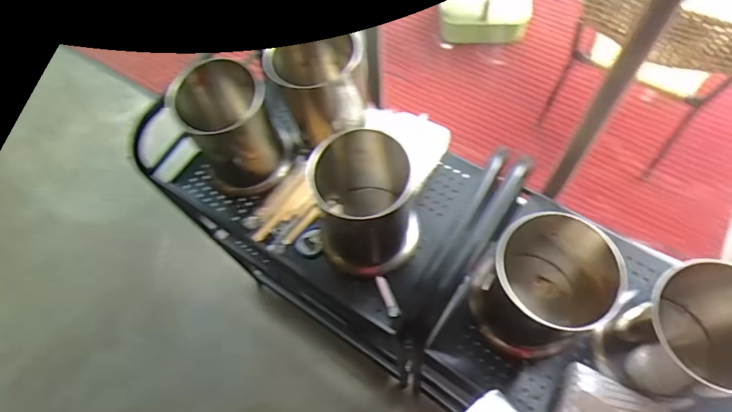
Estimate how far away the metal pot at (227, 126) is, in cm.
74.5
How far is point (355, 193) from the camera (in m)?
0.577
